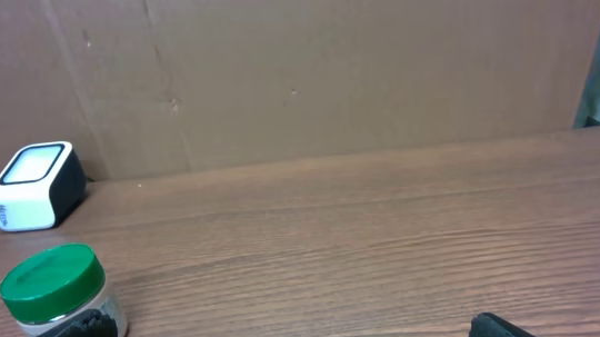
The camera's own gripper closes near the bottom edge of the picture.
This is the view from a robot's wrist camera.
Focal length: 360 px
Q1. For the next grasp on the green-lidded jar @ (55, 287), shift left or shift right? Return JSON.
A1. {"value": "left"}

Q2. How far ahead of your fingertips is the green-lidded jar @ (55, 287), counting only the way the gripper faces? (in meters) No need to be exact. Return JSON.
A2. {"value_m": 0.13}

